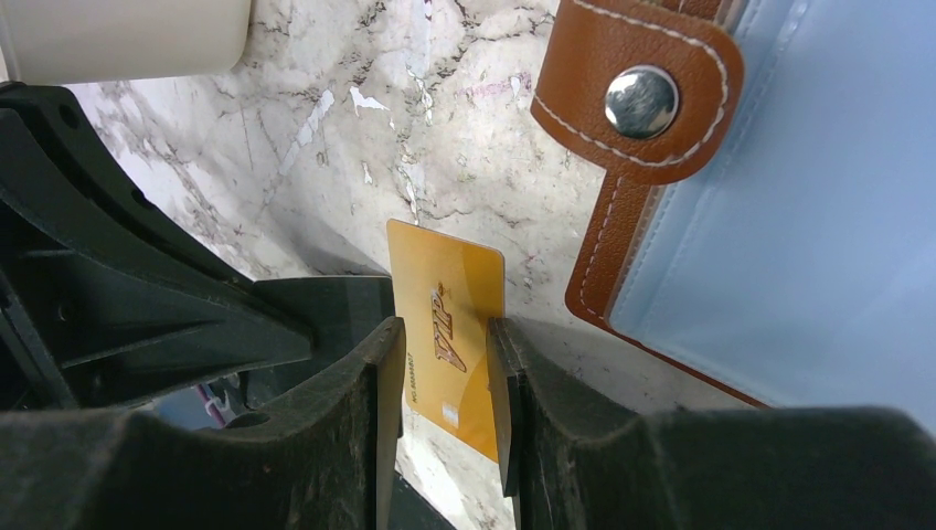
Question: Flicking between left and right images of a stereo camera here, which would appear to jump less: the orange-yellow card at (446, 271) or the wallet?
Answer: the orange-yellow card

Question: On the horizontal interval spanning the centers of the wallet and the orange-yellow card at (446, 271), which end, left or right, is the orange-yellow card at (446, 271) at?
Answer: left

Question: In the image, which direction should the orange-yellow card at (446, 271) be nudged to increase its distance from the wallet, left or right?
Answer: left

